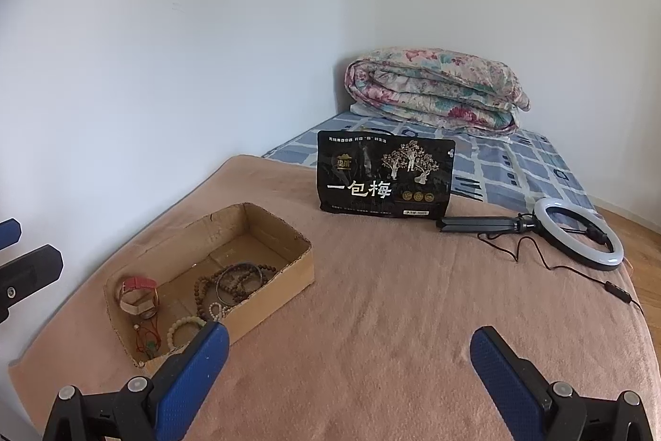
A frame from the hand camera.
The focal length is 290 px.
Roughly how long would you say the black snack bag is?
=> It's 9.2 in long.
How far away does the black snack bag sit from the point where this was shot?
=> 19.4 in or so.
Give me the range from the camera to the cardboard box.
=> Approximately 17.9 in.
